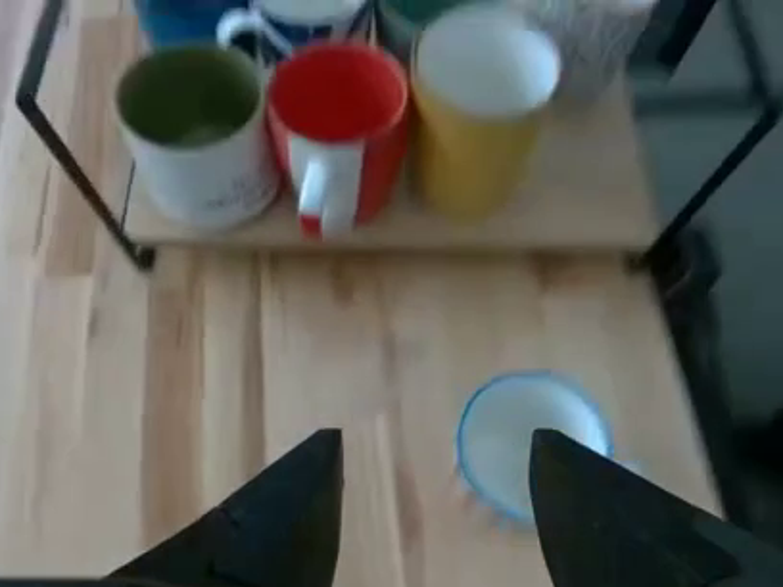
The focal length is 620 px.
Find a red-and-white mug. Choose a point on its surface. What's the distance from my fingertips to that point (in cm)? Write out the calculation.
Where the fingertips would meet: at (445, 459), depth ≈ 11.0 cm
Red-and-white mug: at (338, 89), depth ≈ 40.4 cm
Ahead = object depth - fingertip depth = 40.4 - 11.0 = 29.4 cm
Right of the fingertips ≈ -4.2 cm
Down from the fingertips ≈ -18.9 cm
Total distance = sqrt(ahead^2 + right^2 + down^2) = sqrt(29.4^2 + (-4.2)^2 + (-18.9)^2) = 35.2 cm
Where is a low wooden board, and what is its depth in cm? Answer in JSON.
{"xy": [578, 210], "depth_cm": 47.9}
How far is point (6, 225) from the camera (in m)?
0.50
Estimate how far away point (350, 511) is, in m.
0.43
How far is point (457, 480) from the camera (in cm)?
43.7
